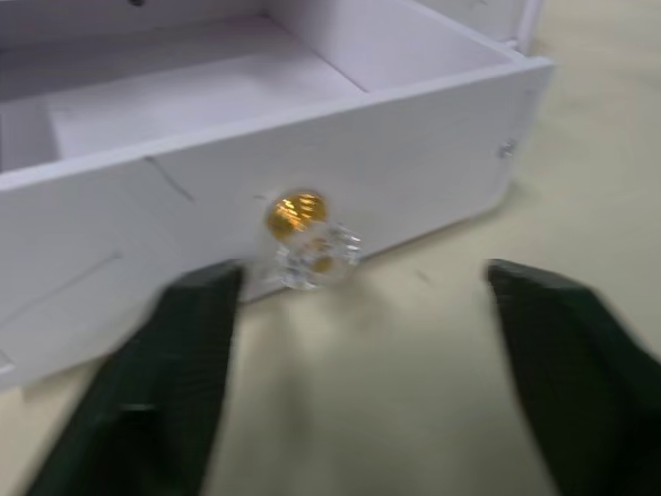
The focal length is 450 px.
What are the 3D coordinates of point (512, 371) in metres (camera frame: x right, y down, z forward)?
(0.034, 0.023, 0.084)

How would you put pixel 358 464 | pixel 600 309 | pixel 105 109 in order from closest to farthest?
pixel 600 309 < pixel 358 464 < pixel 105 109

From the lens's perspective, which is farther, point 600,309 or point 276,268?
point 276,268

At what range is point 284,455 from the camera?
0.092 meters

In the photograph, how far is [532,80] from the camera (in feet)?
0.378

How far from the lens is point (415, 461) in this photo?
0.295 feet

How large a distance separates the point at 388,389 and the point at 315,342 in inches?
0.87

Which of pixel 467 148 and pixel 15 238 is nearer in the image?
pixel 15 238

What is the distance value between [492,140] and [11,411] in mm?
138

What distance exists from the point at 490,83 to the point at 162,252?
87 mm

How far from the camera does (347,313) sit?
4.81 inches

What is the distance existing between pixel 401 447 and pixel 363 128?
2.71 inches

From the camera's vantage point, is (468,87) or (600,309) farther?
(468,87)

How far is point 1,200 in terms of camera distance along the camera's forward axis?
72 mm

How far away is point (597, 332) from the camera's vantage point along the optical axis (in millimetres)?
65

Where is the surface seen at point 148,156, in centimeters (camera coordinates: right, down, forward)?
(-3.3, -1.7, 8.0)

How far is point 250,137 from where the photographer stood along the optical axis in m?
0.087

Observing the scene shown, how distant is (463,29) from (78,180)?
0.116 meters

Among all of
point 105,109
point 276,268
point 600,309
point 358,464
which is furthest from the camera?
point 105,109

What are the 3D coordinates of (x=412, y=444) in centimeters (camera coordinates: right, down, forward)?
(1.7, 4.1, 9.3)

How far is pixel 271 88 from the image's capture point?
18.1 centimetres

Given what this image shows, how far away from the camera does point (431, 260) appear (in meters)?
0.137
